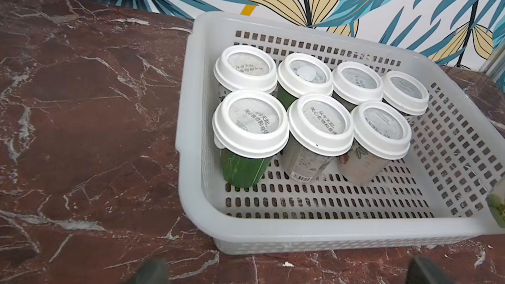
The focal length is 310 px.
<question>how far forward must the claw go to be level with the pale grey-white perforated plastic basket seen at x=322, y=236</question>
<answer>74mm.</answer>
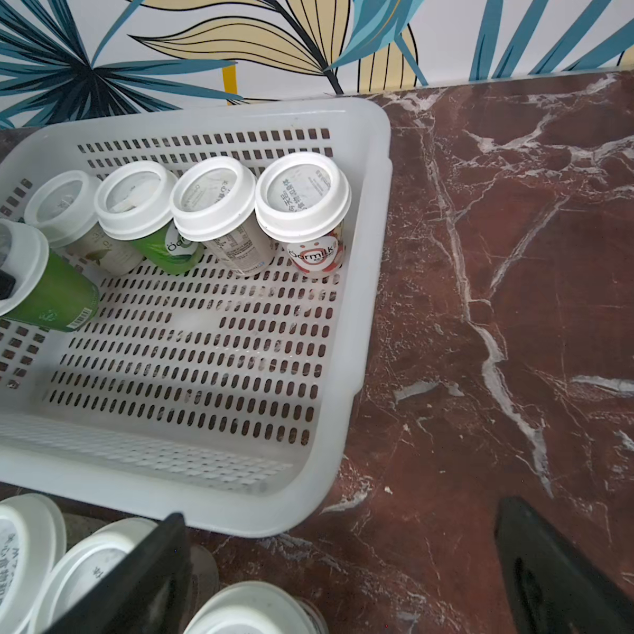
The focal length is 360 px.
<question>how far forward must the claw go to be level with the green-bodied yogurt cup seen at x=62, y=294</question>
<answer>193mm.</answer>
